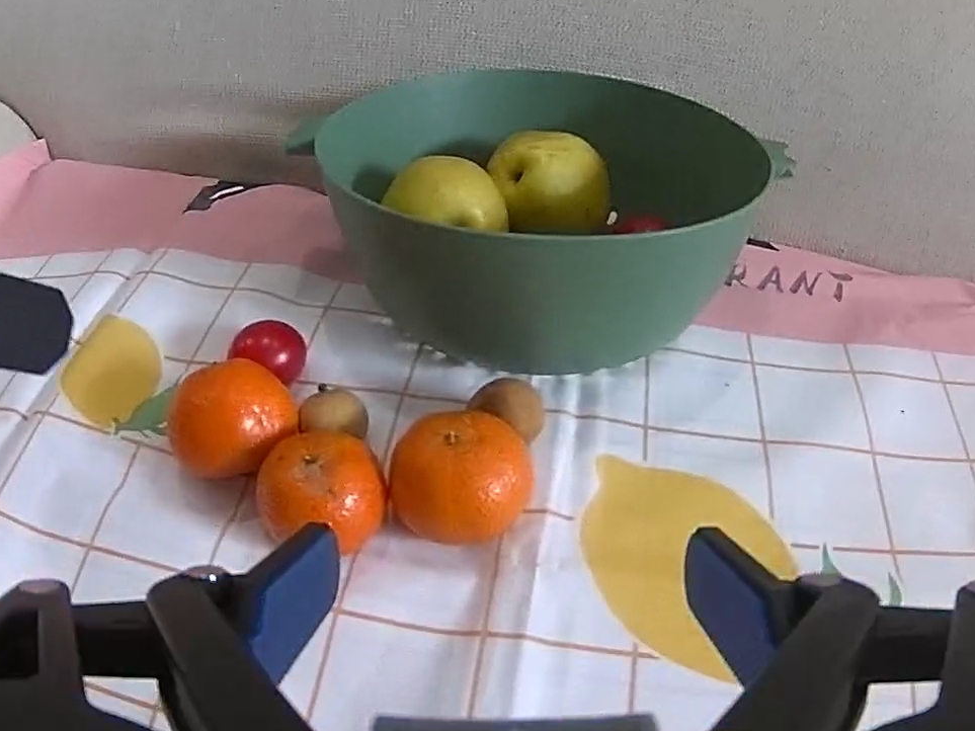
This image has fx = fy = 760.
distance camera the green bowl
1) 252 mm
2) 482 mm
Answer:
1
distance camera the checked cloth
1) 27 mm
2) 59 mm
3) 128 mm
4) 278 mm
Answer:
4
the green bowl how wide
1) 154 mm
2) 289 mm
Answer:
1
